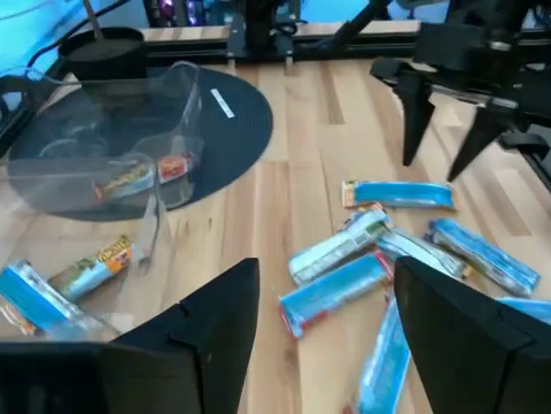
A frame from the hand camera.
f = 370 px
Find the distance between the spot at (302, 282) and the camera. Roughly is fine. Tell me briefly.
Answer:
From where the picture was taken, the spot at (302, 282) is about 36 cm away.
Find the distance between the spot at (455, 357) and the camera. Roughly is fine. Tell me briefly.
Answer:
From where the picture was taken, the spot at (455, 357) is about 7 cm away.
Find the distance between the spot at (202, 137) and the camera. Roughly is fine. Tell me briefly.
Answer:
From where the picture was taken, the spot at (202, 137) is about 55 cm away.
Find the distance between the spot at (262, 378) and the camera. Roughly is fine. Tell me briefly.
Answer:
From where the picture was taken, the spot at (262, 378) is about 31 cm away.
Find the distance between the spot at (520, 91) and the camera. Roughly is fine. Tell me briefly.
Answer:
From where the picture was taken, the spot at (520, 91) is about 31 cm away.
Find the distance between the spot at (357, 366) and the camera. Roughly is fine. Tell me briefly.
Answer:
From where the picture was taken, the spot at (357, 366) is about 31 cm away.
